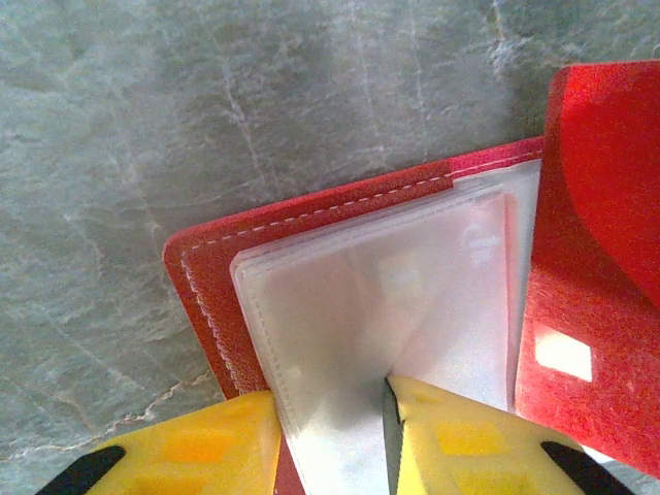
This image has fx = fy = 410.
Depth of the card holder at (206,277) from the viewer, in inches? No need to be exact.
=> 3 inches
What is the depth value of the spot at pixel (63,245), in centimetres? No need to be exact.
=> 8 centimetres
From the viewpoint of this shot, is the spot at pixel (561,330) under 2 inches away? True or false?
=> False
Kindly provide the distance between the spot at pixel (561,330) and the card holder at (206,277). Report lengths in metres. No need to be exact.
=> 0.08 metres
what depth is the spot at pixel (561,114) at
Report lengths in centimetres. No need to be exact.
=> 8 centimetres
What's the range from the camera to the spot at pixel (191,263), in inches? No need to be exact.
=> 3 inches
